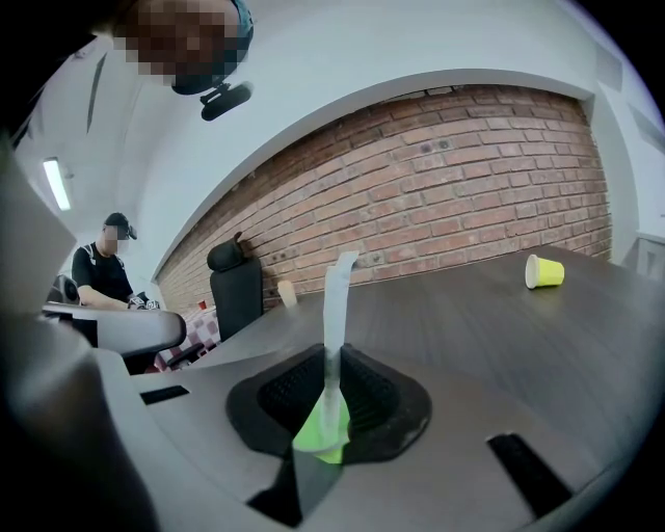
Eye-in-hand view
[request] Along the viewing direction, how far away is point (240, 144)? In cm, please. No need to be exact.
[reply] Depth: 51 cm.
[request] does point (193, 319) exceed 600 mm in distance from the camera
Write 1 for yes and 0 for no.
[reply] 1
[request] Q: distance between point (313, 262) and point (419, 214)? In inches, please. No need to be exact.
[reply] It's about 18 in.
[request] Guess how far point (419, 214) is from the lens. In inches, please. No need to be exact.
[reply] That's 19 in.
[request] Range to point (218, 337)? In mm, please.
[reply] It's about 783 mm away.
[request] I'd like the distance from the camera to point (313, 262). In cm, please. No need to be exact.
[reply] It's about 66 cm away.
